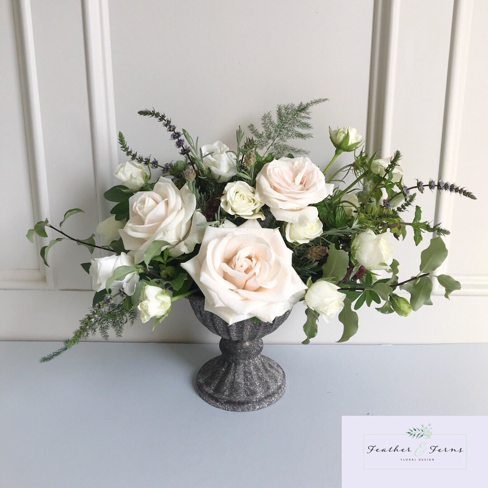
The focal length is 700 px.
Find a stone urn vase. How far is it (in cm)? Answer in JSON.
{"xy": [239, 364], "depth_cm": 72.9}
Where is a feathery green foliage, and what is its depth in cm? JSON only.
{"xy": [284, 128], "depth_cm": 74.3}
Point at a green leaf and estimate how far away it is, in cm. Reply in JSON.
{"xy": [348, 321], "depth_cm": 66.9}
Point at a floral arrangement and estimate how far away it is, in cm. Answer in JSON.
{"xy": [255, 232], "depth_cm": 61.9}
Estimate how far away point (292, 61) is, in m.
0.766
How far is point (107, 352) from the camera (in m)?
0.832
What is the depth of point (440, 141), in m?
0.782
